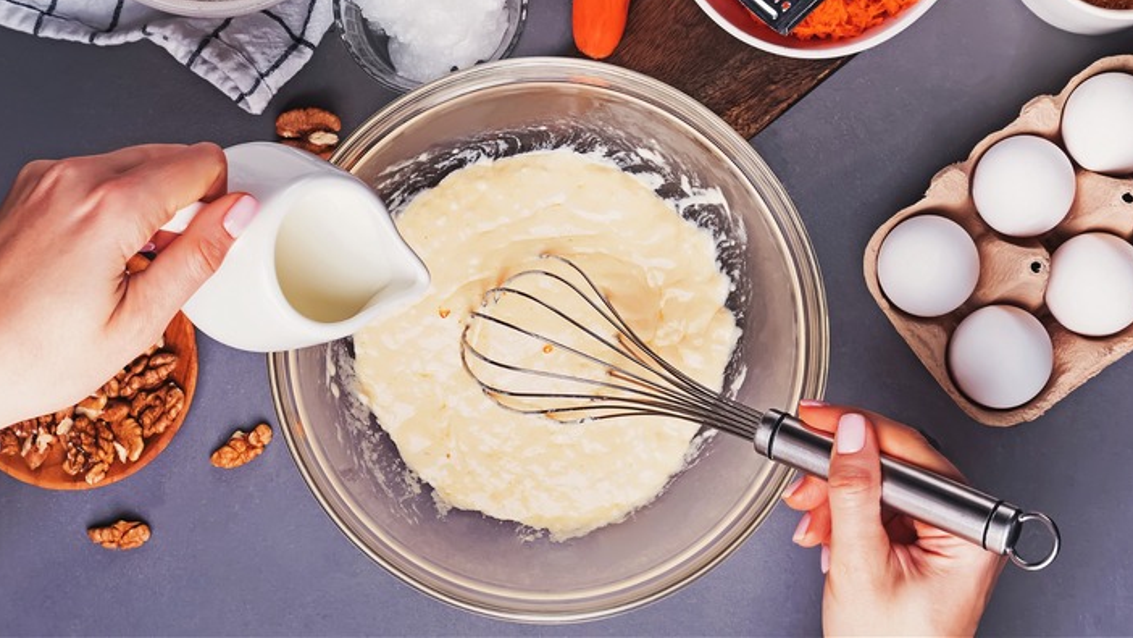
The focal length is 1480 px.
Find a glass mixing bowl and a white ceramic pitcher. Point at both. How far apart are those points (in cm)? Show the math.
Glass mixing bowl: pixel (752, 373), depth ≈ 65.4 cm
White ceramic pitcher: pixel (304, 256), depth ≈ 53.9 cm
Difference across the image ≈ 18.3 cm
Depth difference = 65.4 − 53.9 = 11.5 cm
Straight-line distance = √(difference across the image² + depth difference²) = √(18.3² + 11.5²) = 21.6 cm
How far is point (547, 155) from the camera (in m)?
0.655
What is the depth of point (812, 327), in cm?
62.2
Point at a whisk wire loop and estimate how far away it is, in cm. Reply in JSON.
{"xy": [622, 378], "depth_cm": 63.3}
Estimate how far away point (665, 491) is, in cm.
65.6
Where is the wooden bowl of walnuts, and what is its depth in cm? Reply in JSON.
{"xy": [110, 419], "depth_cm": 65.8}
